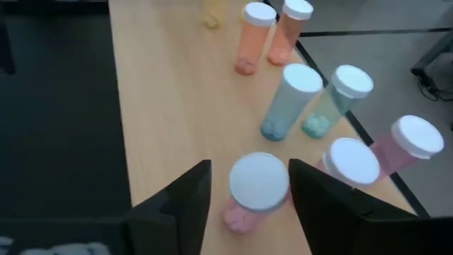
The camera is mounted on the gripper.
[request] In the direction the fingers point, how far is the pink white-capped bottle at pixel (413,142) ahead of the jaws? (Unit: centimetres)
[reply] 2.4 centimetres.
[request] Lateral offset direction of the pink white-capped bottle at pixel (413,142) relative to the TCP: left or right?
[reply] Right, I think.
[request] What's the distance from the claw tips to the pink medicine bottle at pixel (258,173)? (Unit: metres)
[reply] Estimated at 0.008 metres.
